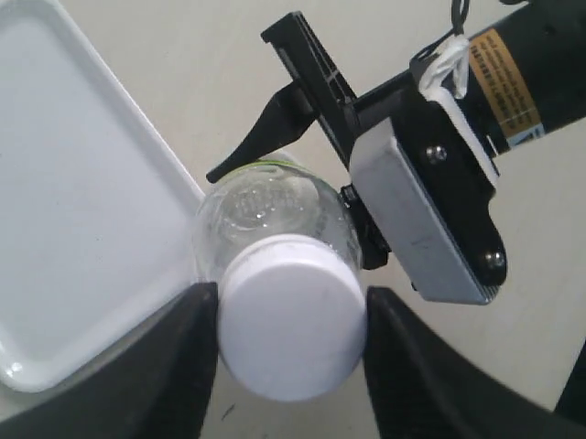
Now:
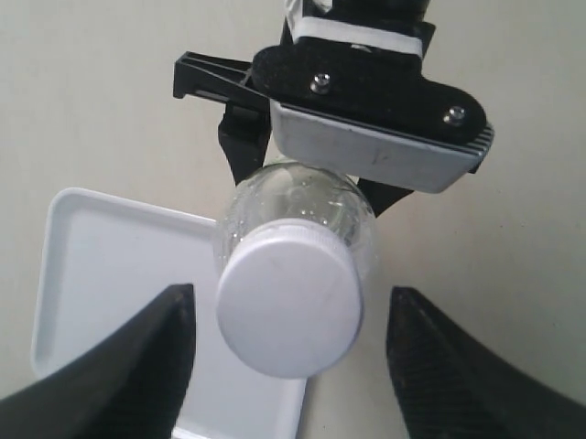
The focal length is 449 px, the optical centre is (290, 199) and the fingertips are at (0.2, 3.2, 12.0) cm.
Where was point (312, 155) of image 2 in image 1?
[373, 197]
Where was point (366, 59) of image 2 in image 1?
[464, 159]
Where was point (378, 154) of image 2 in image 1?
[424, 240]
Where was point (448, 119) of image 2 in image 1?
[489, 258]
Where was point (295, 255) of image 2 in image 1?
[329, 287]
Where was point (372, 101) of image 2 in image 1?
[453, 199]
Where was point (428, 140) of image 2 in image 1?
[466, 262]
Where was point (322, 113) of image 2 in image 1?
[419, 178]
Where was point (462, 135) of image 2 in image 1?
[487, 278]
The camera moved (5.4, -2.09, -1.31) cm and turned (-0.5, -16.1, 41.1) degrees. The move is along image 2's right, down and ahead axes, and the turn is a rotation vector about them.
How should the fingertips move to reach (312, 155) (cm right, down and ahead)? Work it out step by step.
In image 1: (373, 197)
Lens distortion: small
Without the rotation = (373, 197) rotated by (0.5, 16.1, -41.1) degrees = (477, 88)
Shift in x = 477 − 312 = 165 px
Pixels from centre = 477 − 290 = 187 px
Depth = (focal length × move right − pixels from centre × move ahead) / shift = (449 × 5.4 − 187 × (-1.31)) / 165 = (2424.6 − (-244.97)) / 165 = 2669.57 / 165 = 16.2 cm
Right of the camera = (x − centre x) × depth / focal length = (312 − 290) × 16.2 / 449 = 0.8 cm
Down from the camera = (y − centre y) × depth / focal length = (155 − 199) × 16.2 / 449 = -1.6 cm
Offset = (right, down, depth) − fingertips = (0.8, -1.6, 16.2) − (0.2, 3.2, 12.0) = (0.6, -4.8, 4.2) cm
If I closed now, would that point be between the fingertips? no
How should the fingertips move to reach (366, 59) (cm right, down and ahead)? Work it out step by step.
In image 1: (464, 159)
Lens distortion: small
Without the rotation = (464, 159) rotated by (0.5, 16.1, -41.1) degrees = (533, -19)
Shift in x = 533 − 366 = 167 px
Pixels from centre = 533 − 290 = 243 px
Depth = (focal length × move right − pixels from centre × move ahead) / shift = (449 × 5.4 − 243 × (-1.31)) / 167 = (2424.6 − (-318.33)) / 167 = 2742.93 / 167 = 16.4 cm
Right of the camera = (x − centre x) × depth / focal length = (366 − 290) × 16.4 / 449 = 2.8 cm
Down from the camera = (y − centre y) × depth / focal length = (59 − 199) × 16.4 / 449 = -5.1 cm
Offset = (right, down, depth) − fingertips = (2.8, -5.1, 16.4) − (0.2, 3.2, 12.0) = (2.6, -8.3, 4.4) cm
If I closed now, would that point be between the fingertips? no
